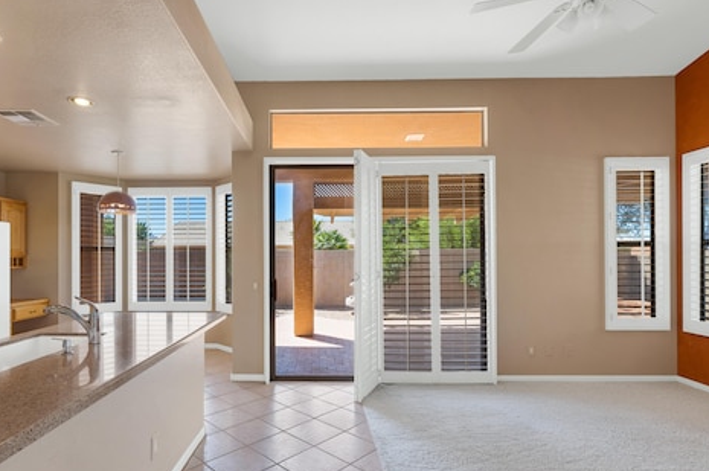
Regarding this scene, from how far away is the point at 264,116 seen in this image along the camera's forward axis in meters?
4.37

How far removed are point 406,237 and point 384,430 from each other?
1910 mm

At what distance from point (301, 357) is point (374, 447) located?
8.40 feet

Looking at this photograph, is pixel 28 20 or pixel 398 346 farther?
pixel 398 346

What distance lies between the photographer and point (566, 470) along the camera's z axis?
262 cm

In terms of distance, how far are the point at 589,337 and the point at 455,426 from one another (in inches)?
82.8

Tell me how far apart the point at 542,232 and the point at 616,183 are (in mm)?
897

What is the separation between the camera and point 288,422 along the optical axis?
319 centimetres

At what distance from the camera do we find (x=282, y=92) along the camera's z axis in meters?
4.43

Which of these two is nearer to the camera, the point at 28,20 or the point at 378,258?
the point at 28,20

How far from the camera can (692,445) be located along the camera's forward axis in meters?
3.03

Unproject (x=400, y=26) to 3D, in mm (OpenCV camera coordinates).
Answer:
(354, -1711, 3633)

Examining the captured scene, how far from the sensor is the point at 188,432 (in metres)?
2.58

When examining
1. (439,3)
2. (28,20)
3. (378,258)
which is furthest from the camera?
(378,258)

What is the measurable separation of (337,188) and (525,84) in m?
3.10

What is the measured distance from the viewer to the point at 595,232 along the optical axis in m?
4.57

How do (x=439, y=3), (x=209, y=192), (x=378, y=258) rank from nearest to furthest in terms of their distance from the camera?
(x=439, y=3)
(x=378, y=258)
(x=209, y=192)

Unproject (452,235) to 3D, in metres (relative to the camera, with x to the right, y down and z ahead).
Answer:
(0.96, 0.01, 4.41)

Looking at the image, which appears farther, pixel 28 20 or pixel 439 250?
pixel 439 250

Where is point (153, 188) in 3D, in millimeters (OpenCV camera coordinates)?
(-2851, -661, 5742)

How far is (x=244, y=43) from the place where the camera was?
3.72m

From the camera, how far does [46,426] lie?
1005mm

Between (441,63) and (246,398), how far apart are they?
3677 mm
